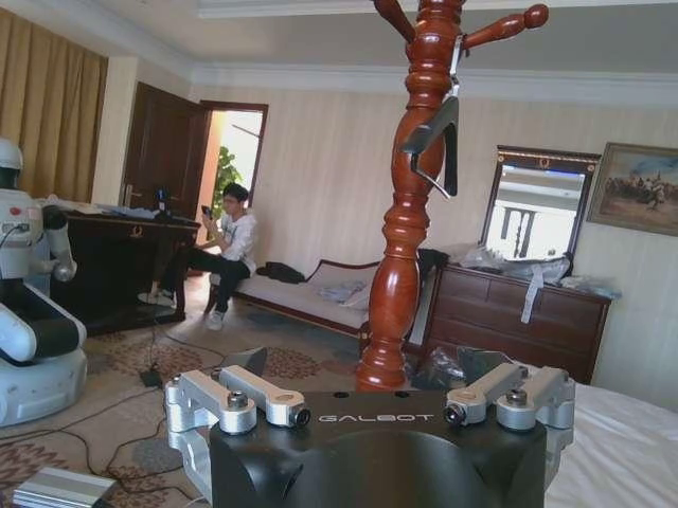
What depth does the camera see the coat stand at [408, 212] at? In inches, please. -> 26 inches
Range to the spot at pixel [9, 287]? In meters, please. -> 1.84 meters
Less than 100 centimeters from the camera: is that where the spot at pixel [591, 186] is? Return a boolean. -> false
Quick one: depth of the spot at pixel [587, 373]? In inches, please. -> 110 inches
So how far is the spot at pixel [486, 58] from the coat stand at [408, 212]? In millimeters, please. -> 3151 millimeters
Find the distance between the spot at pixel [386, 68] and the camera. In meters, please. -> 3.79 meters
